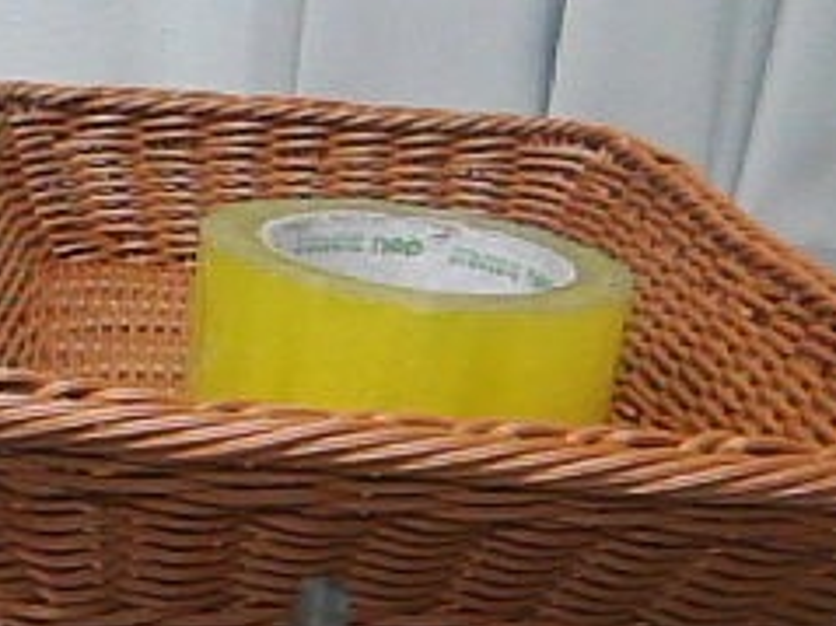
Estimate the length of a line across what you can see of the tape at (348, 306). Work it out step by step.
Actual span ~ 10.3 cm
Edges: (198, 294), (624, 321)
Span in the image = sqrt((624 - 198)**2 + (321 - 294)**2) = 427 px
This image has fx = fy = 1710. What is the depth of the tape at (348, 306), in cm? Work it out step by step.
Distance = focal length * actual span / span in the image = 1710 * 10.3 / 427 = 41.2 cm
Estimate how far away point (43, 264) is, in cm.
57.7
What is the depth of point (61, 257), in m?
0.586
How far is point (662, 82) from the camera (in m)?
0.773
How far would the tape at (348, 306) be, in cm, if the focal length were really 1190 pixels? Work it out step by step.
Distance = focal length * actual span / span in the image = 1190 * 10.3 / 427 = 28.7 cm
